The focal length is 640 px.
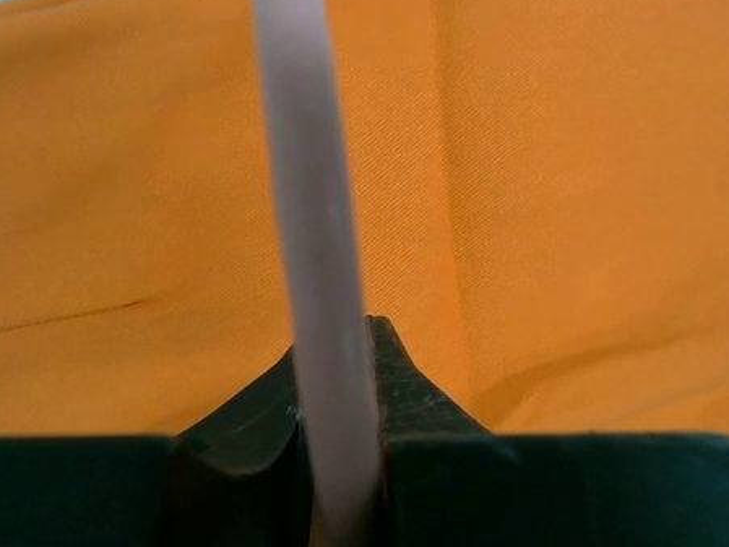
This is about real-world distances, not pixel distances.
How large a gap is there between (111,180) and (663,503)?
222 mm

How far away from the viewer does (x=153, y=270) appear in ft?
0.744

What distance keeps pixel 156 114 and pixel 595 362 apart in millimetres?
190

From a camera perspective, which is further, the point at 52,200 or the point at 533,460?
the point at 52,200

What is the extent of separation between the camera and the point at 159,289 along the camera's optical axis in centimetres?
22.9

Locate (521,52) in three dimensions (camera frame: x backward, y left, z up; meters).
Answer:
(-0.242, -0.061, 0.086)

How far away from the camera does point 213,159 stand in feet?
0.739

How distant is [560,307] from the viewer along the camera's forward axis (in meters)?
0.246

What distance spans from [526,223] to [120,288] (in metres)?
0.153

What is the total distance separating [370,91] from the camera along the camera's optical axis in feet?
0.770

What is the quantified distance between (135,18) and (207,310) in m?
0.108

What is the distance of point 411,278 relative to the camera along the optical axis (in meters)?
0.240

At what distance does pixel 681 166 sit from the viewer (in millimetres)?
255

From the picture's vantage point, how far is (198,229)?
0.225 metres

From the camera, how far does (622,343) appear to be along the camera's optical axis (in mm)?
250

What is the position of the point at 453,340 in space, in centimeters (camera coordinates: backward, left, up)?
(-24.4, -3.4, -2.5)

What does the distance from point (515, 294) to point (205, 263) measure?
11.7 cm

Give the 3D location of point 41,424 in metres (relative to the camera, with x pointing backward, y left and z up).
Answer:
(-0.227, 0.114, -0.053)

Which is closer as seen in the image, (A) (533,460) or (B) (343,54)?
(A) (533,460)

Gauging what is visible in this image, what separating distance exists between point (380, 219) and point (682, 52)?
14.5cm
